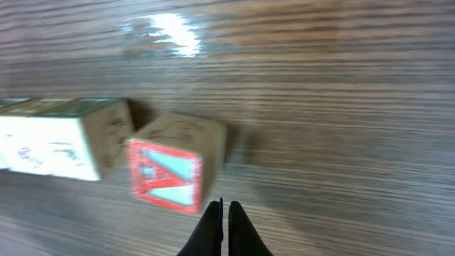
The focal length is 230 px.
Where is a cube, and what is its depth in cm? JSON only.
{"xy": [175, 148], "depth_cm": 8.2}
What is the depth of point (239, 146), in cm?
10.8
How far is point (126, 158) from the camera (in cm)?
11.6
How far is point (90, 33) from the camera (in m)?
0.106
